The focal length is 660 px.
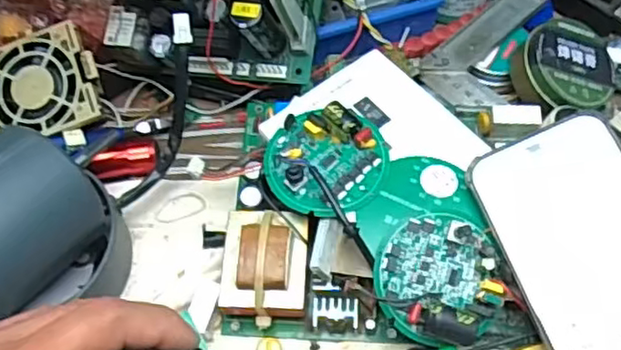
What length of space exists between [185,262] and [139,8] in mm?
161

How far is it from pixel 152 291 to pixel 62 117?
12.1 cm

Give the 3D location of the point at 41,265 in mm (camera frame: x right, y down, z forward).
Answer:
(-142, 48, 347)

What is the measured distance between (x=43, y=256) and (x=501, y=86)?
321 millimetres

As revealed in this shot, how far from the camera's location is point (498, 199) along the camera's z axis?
0.358 metres

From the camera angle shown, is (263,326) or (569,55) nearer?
(263,326)

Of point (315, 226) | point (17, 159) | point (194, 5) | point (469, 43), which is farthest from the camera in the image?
point (469, 43)

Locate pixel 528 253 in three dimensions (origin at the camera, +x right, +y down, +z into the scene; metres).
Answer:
(0.115, 0.042, 0.347)

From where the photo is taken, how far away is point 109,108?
0.458 metres

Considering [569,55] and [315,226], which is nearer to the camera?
[315,226]

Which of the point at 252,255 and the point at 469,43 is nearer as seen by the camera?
the point at 252,255

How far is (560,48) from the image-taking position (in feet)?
1.444

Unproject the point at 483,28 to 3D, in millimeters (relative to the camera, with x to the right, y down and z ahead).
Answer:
(125, -106, 475)

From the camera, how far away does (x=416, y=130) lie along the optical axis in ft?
1.295

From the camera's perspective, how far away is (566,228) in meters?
0.344

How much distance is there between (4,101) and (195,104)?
0.126 metres

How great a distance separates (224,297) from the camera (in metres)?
0.372

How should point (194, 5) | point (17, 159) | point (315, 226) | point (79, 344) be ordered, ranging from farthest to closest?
point (194, 5) > point (315, 226) > point (17, 159) > point (79, 344)

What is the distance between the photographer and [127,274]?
404 mm

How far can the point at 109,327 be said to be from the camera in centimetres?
23.5

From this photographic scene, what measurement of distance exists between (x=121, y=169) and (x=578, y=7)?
369 mm

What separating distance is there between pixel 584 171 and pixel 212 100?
259 millimetres

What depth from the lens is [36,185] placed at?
339 mm
